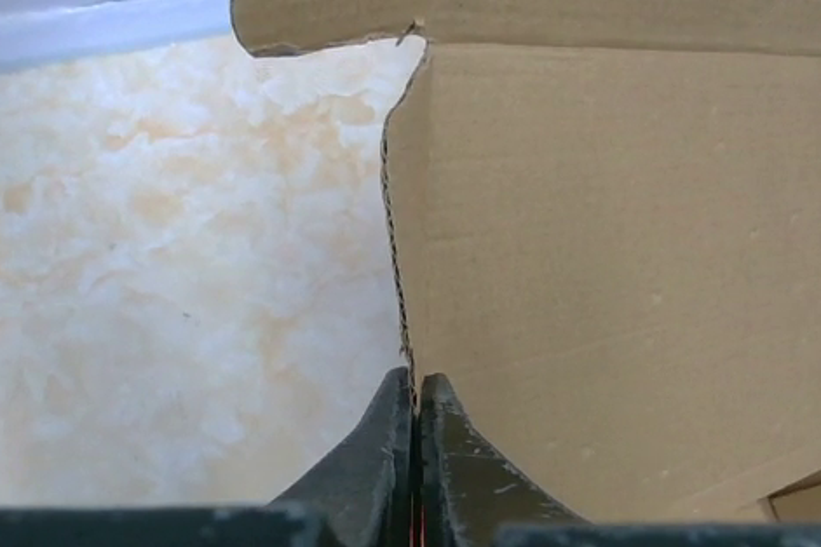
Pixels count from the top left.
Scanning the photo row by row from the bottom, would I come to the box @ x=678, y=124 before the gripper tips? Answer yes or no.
No
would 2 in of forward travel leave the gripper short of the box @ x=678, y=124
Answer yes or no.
Yes
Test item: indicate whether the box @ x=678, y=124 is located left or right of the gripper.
Right
